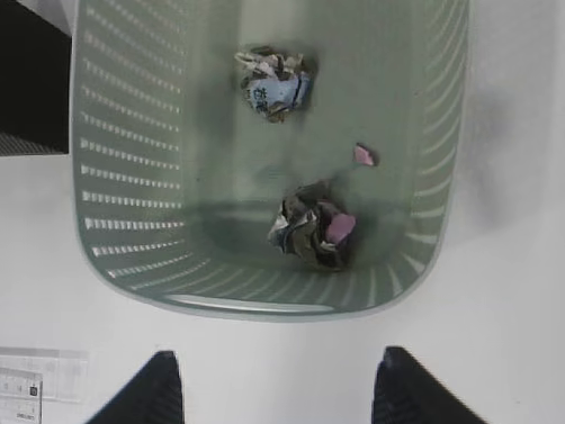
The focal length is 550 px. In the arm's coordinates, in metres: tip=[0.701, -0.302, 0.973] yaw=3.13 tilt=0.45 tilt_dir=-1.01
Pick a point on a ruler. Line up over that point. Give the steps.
Ruler: pixel (10, 393)
Spot straight below the gripper: (329, 303)
Offset right in the picture ~ -0.206 m
Offset up in the picture ~ -0.072 m
Picture right, in the arm's axes = (cos(yaw), sin(yaw)) = (cos(3.13), sin(3.13)) = (-1.000, 0.012)
Picture up, in the arm's axes = (-sin(yaw), cos(yaw)) = (-0.012, -1.000)
Move = offset right * picture right + offset up * picture up = -0.206 * (-1.000, 0.012) + (-0.072) * (-0.012, -1.000) = (0.207, 0.070) m
Target = tip + move = (0.701, -0.302) + (0.207, 0.070) = (0.908, -0.232) m
Length of the move = sqrt(0.207**2 + 0.070**2) = 0.219 m
Lined up before the move (within 0.02 m)? 0.219 >= 0.02, so no
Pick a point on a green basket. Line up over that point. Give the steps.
Green basket: pixel (182, 173)
Spot straight below the gripper: (329, 303)
Offset right in the picture ~ -0.094 m
Offset up in the picture ~ 0.058 m
Picture right, in the arm's axes = (cos(yaw), sin(yaw)) = (cos(3.13), sin(3.13)) = (-1.000, 0.012)
Picture up, in the arm's axes = (-sin(yaw), cos(yaw)) = (-0.012, -1.000)
Move = offset right * picture right + offset up * picture up = -0.094 * (-1.000, 0.012) + 0.058 * (-0.012, -1.000) = (0.093, -0.059) m
Target = tip + move = (0.701, -0.302) + (0.093, -0.059) = (0.794, -0.361) m
Length of the move = sqrt(0.093**2 + (-0.059)**2) = 0.110 m
Lined up before the move (within 0.02 m)? 0.110 >= 0.02, so no
